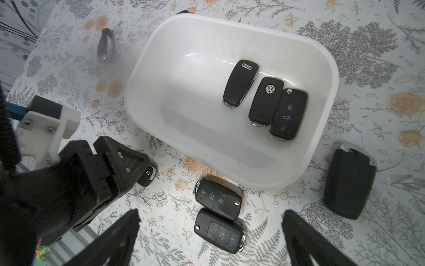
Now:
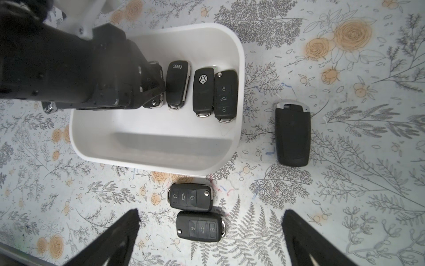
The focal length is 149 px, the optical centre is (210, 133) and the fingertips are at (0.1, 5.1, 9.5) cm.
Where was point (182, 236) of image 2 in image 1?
[198, 232]
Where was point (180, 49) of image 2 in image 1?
[255, 50]
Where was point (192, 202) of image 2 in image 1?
[220, 205]
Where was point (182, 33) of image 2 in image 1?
[269, 37]
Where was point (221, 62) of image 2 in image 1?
[295, 79]
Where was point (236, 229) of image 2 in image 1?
[254, 249]
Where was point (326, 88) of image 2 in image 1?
[401, 148]
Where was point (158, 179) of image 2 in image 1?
[189, 167]
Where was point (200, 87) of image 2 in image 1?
[264, 96]
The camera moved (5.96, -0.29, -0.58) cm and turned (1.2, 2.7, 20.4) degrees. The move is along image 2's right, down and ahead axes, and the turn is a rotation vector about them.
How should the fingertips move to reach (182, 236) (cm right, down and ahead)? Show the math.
Match in image 1: (198, 232)
Lens distortion: small
With the camera's turn undone = (198, 232) rotated by (-1.2, -2.7, -20.4) degrees = (227, 236)
Shift in x = 227 - 182 = 45 px
Pixels from centre = 227 - 210 = 17 px
Depth = (focal length * move right - pixels from centre * move ahead) / shift = (149 * 5.96 - 17 * (-0.58)) / 45 = (888.04 - (-9.86)) / 45 = 897.9 / 45 = 20.0 cm
Right of the camera ≈ -3.8 cm
Down from the camera ≈ 12.9 cm
Offset = (right, down, depth) - fingertips = (-3.8, 12.9, 20.0) - (0.1, 5.1, 9.5) = (-3.9, 7.8, 10.5) cm
If I closed now, would that point be between the fingertips? no
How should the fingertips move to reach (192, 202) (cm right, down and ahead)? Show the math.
Match in image 1: (220, 205)
Lens distortion: small
With the camera's turn undone = (220, 205) rotated by (-1.2, -2.7, -20.4) degrees = (238, 202)
Shift in x = 238 - 192 = 46 px
Pixels from centre = 238 - 210 = 28 px
Depth = (focal length * move right - pixels from centre * move ahead) / shift = (149 * 5.96 - 28 * (-0.58)) / 46 = (888.04 - (-16.24)) / 46 = 904.28 / 46 = 19.7 cm
Right of the camera ≈ -2.3 cm
Down from the camera ≈ 8.5 cm
Offset = (right, down, depth) - fingertips = (-2.3, 8.5, 19.7) - (0.1, 5.1, 9.5) = (-2.4, 3.4, 10.2) cm
If I closed now, would that point be between the fingertips? no
